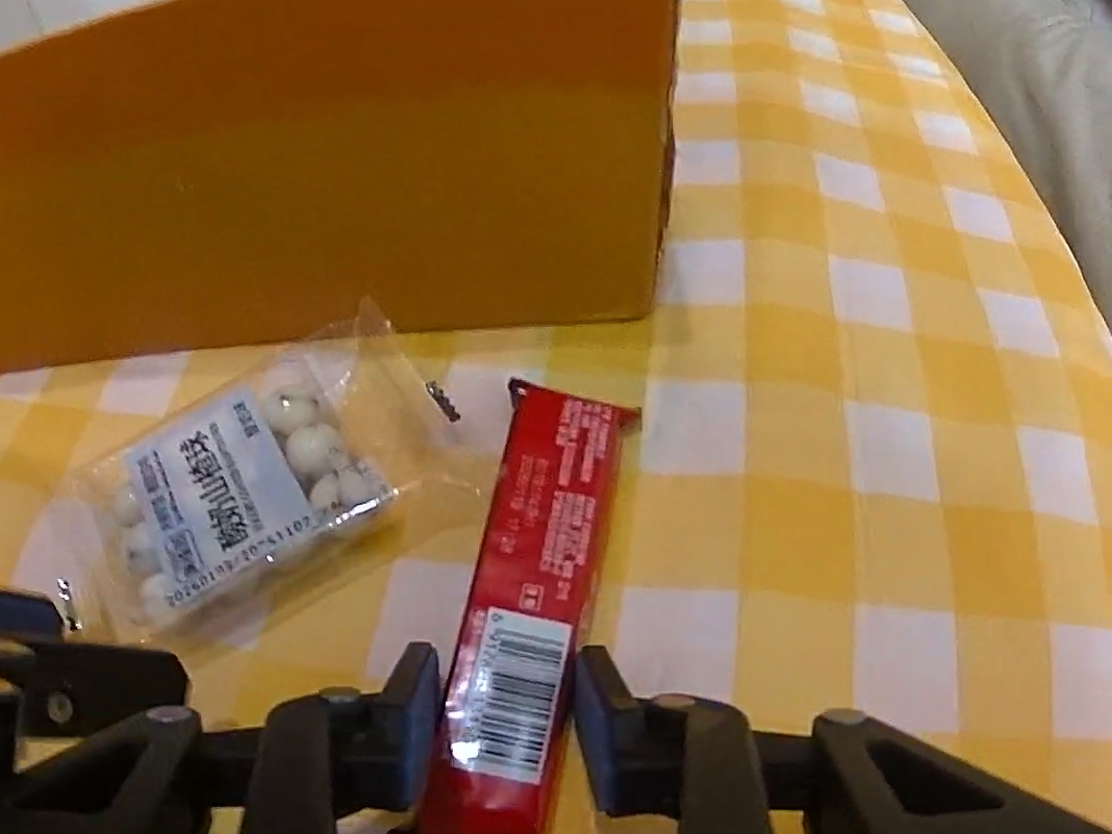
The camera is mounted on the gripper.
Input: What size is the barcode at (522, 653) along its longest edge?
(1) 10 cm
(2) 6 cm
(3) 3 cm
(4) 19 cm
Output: 3
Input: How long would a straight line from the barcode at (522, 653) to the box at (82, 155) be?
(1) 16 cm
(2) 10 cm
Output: 1
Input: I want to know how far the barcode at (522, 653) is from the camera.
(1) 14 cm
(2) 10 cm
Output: 1
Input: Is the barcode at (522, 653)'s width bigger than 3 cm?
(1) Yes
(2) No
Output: 2
